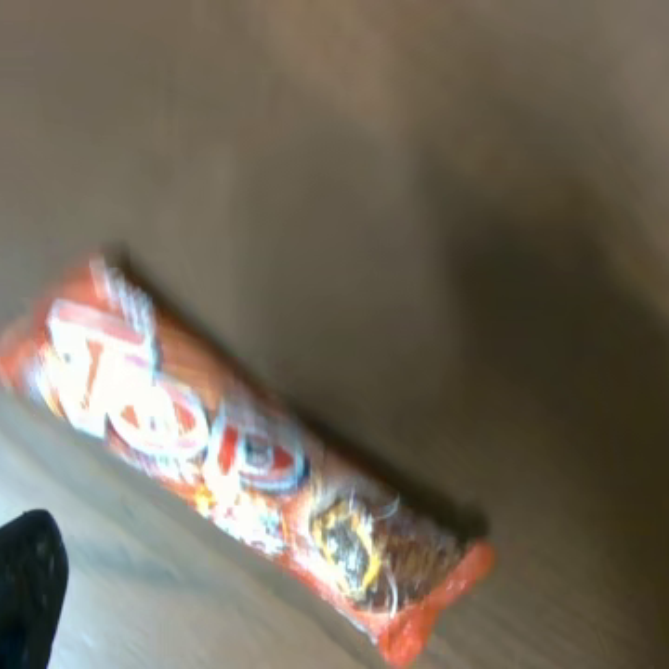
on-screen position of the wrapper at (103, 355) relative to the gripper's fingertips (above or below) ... Above.
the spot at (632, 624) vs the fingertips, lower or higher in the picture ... Lower.
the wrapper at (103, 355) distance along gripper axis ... 102 mm.
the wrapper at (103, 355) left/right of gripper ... Left.
